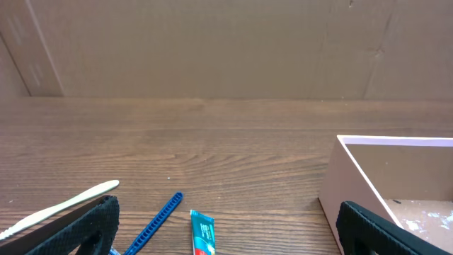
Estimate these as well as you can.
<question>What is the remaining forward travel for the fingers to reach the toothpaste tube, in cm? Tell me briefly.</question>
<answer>Still 10 cm.</answer>
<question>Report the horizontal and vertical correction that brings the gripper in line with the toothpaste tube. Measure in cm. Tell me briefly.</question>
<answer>Slide 2 cm to the left and 14 cm down.</answer>
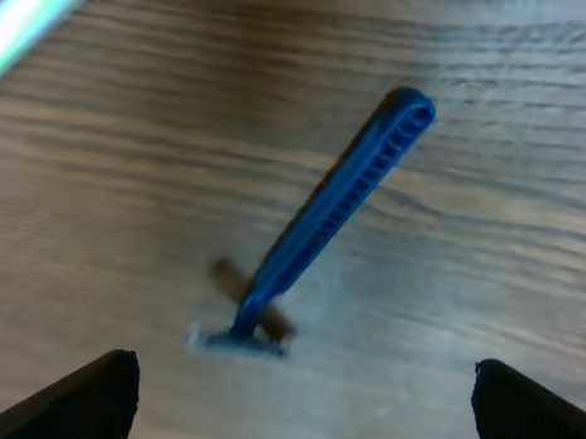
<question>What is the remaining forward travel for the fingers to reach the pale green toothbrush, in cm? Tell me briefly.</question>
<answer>Still 7 cm.</answer>
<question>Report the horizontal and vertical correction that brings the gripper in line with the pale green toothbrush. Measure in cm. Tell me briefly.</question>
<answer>Slide 9 cm to the left and 7 cm up.</answer>
